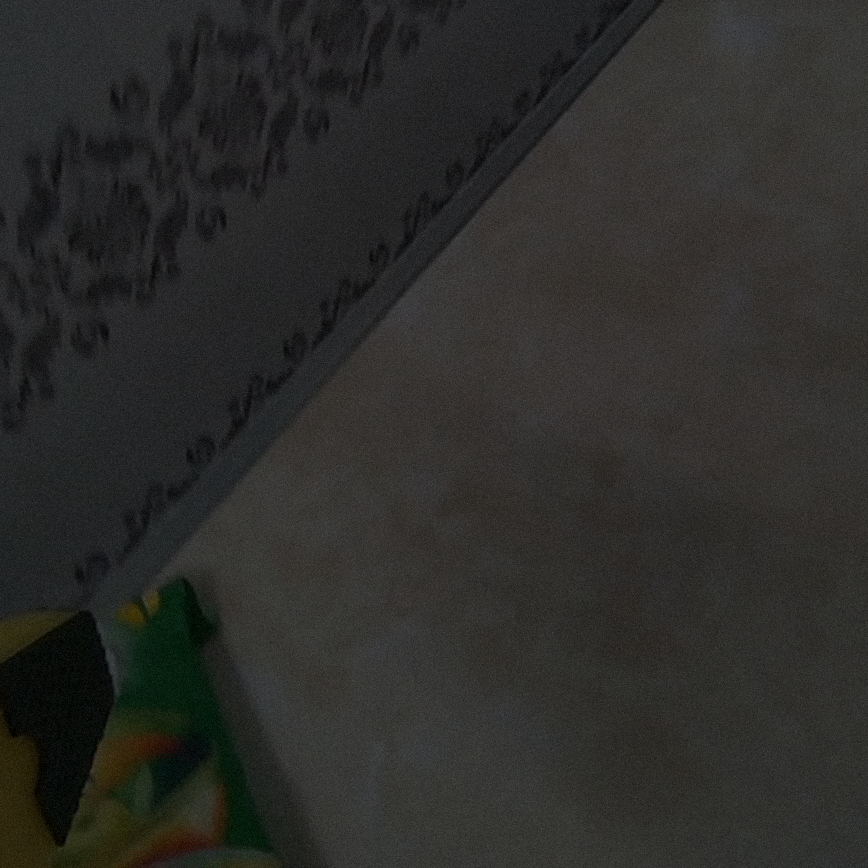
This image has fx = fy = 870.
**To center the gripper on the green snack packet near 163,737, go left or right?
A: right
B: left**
B

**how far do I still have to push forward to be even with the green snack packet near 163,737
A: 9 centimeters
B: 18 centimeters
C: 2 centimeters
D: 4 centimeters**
A

